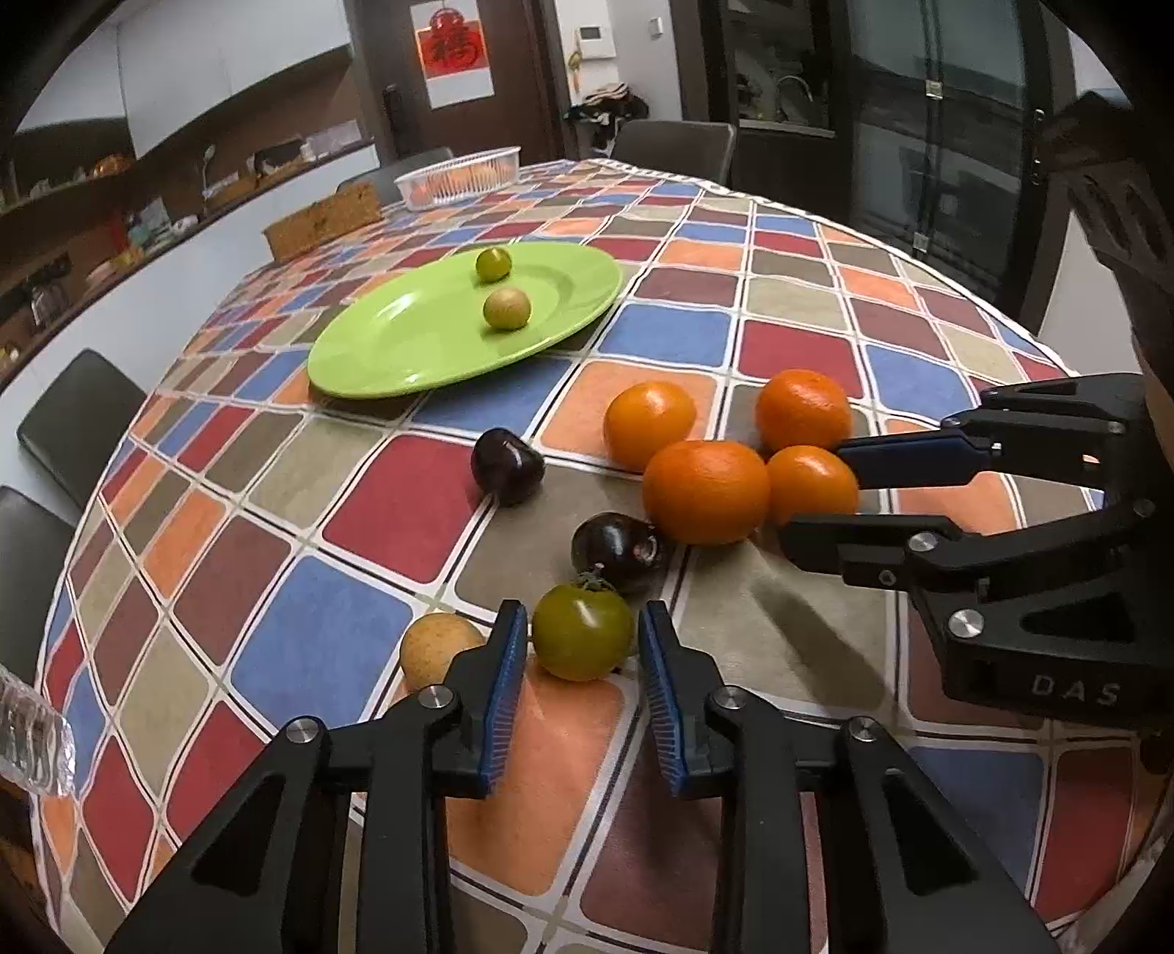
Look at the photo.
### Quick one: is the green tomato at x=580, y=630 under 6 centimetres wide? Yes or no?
Yes

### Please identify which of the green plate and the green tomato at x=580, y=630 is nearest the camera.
The green tomato

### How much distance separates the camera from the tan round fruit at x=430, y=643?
11.4 centimetres

